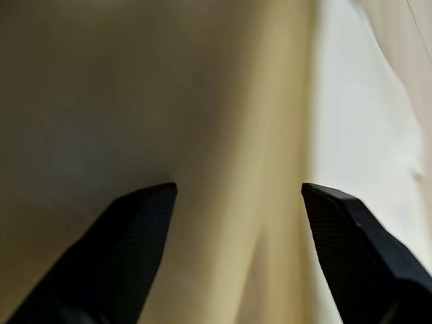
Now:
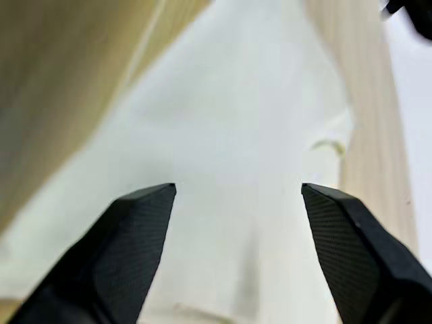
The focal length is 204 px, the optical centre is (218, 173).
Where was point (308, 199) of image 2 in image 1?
on the gripper
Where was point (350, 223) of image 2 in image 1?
on the gripper
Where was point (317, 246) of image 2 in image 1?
on the gripper
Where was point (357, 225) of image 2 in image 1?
on the gripper
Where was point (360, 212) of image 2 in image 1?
on the gripper
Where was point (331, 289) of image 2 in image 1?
on the gripper
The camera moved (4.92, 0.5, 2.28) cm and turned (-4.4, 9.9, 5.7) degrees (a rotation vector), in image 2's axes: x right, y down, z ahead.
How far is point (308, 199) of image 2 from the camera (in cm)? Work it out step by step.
In image 1: it moves with the camera, so can't triangulate
Depth ≈ 9.3 cm
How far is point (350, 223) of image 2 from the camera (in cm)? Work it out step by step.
In image 1: it moves with the camera, so can't triangulate
Depth ≈ 6.0 cm
